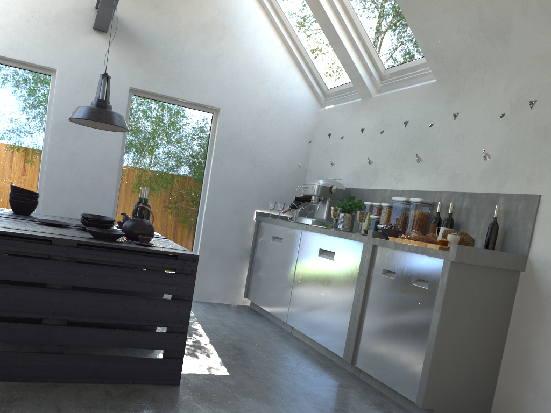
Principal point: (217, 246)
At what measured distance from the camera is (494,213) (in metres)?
3.04

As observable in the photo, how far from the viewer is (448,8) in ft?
10.7

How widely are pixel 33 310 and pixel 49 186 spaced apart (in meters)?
2.41

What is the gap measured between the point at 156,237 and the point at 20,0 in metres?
2.72

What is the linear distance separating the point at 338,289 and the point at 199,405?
1680 millimetres

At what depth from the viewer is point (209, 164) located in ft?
16.9

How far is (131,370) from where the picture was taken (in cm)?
270

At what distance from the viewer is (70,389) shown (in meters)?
2.52

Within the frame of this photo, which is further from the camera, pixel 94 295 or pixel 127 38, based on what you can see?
pixel 127 38

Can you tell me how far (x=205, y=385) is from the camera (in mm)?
2874

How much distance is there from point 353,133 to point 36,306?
11.7 feet

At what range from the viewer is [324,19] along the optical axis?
431 cm

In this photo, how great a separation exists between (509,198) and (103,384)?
2785 mm

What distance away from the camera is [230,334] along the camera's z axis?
13.6 ft

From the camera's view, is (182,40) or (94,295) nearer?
(94,295)

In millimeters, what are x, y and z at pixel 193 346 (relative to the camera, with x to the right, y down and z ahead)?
(-192, 765, 3622)

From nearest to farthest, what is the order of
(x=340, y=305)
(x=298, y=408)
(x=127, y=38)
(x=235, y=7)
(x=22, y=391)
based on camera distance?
(x=22, y=391)
(x=298, y=408)
(x=340, y=305)
(x=127, y=38)
(x=235, y=7)

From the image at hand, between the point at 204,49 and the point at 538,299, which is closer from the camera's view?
the point at 538,299

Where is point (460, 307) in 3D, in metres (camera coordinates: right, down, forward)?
(1.44, 0.36, 2.79)

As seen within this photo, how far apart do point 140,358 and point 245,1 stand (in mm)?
4046

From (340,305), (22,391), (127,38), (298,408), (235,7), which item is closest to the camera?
(22,391)

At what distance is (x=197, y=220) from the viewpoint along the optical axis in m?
5.21

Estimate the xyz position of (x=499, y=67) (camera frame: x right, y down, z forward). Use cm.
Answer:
(195, -123, 323)
